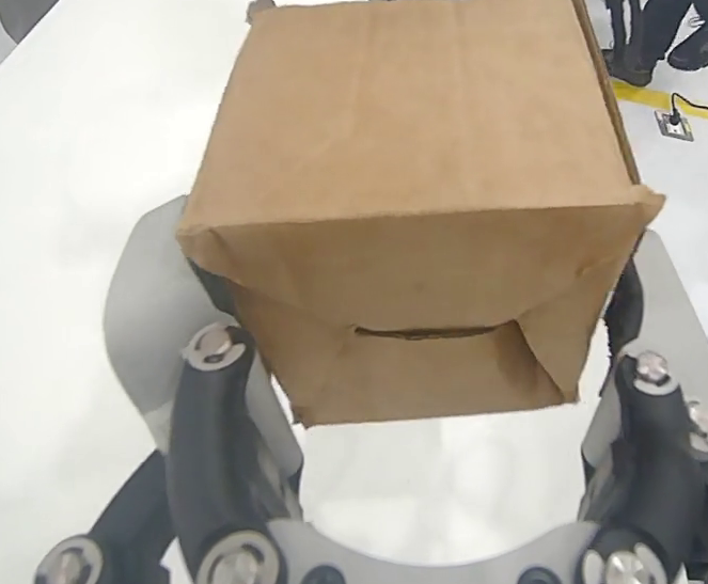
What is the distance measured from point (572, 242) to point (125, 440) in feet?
1.07

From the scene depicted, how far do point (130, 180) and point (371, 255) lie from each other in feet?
1.32

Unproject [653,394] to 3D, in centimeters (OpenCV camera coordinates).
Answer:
(4.9, 1.7, 7.9)

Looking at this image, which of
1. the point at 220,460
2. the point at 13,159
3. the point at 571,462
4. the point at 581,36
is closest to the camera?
the point at 220,460

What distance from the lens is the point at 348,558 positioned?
2.60 inches

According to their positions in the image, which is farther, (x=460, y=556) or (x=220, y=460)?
(x=460, y=556)

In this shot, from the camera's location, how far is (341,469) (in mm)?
345

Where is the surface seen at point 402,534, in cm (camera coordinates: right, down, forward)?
(3.0, 14.8, 32.9)

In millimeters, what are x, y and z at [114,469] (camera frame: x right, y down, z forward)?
(-139, 103, 332)

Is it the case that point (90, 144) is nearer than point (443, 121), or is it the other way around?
point (443, 121)

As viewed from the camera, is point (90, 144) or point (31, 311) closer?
point (31, 311)

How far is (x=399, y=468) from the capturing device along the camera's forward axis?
0.35m

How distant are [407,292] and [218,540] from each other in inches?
1.94

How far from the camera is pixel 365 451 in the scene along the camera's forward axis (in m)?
0.35

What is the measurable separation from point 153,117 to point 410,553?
16.17 inches

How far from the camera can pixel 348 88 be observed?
101 mm

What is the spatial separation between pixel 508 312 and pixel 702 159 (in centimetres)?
177.4

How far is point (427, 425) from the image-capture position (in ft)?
1.20

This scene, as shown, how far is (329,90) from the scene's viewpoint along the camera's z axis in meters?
0.10

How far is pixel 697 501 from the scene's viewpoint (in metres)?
0.07

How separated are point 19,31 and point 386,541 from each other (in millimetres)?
1122

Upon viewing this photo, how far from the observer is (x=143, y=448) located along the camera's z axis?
33.9 cm

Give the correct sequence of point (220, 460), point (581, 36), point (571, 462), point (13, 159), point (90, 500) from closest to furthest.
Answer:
point (220, 460) → point (581, 36) → point (90, 500) → point (571, 462) → point (13, 159)
